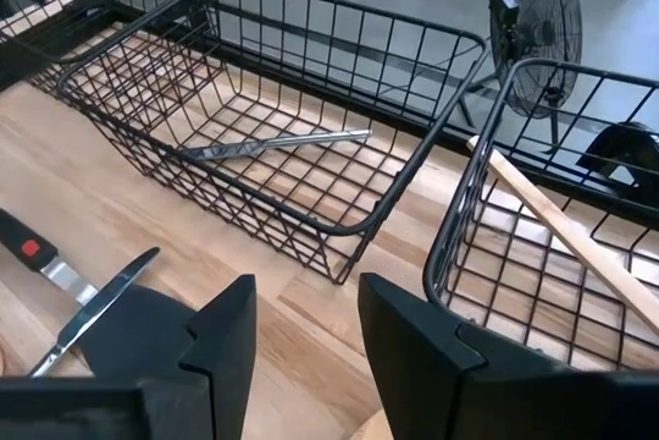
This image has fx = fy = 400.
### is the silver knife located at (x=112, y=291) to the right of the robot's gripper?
no

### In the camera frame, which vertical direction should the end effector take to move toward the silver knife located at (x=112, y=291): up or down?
down

